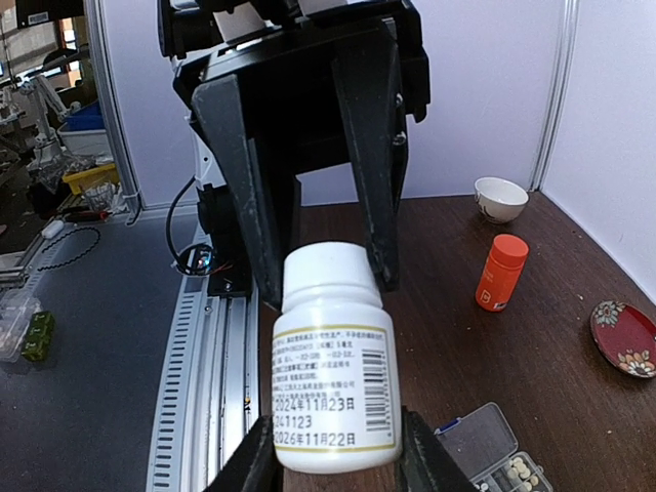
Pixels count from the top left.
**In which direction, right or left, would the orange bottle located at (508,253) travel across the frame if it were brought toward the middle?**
Left.

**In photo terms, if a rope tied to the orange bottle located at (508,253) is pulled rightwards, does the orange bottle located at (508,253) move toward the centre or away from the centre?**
Away from the centre.

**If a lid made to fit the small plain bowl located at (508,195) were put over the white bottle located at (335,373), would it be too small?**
No.

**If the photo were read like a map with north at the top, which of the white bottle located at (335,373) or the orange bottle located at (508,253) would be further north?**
The orange bottle.

